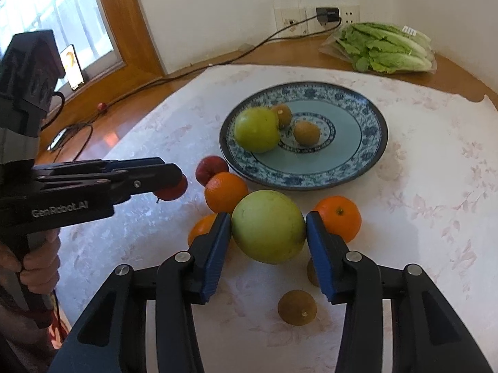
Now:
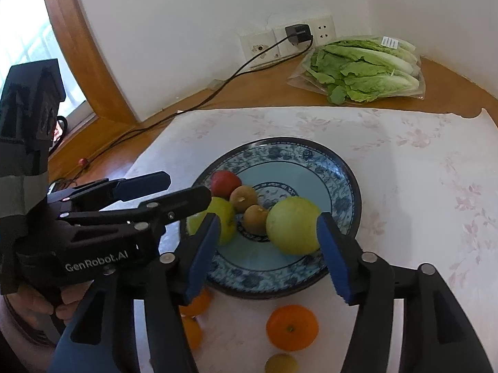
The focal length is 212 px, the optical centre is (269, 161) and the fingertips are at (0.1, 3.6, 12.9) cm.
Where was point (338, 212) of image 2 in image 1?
[368, 135]
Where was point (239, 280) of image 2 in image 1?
[281, 180]
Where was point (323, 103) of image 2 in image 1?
[348, 69]
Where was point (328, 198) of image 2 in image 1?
[358, 127]
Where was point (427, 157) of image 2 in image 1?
[437, 116]
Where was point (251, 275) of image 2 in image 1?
[292, 178]
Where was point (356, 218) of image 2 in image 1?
[383, 139]
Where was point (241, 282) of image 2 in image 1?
[283, 182]
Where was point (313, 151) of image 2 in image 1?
[344, 94]
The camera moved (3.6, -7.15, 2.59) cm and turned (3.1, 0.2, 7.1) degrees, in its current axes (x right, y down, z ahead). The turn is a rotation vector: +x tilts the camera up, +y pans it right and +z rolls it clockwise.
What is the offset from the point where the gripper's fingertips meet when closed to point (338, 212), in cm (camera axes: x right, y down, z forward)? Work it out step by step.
In image 1: (368, 135)
Lens distortion: too large to triangulate
Estimated depth ≈ 17.4 cm
Right of the camera ≈ 6.0 cm
Down from the camera ≈ 4.4 cm
Offset = (right, down, depth) - fingertips = (6.0, 4.4, 17.4) - (0.1, 3.6, 12.9) = (5.9, 0.8, 4.5) cm
Would closing now pinch that exact spot? no
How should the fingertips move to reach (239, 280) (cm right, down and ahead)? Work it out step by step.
In image 1: (281, 180)
Lens distortion: too large to triangulate
Estimated depth ≈ 15.0 cm
Right of the camera ≈ -2.4 cm
Down from the camera ≈ 9.6 cm
Offset = (right, down, depth) - fingertips = (-2.4, 9.6, 15.0) - (0.1, 3.6, 12.9) = (-2.5, 6.0, 2.1) cm
Would closing now pinch that exact spot? no
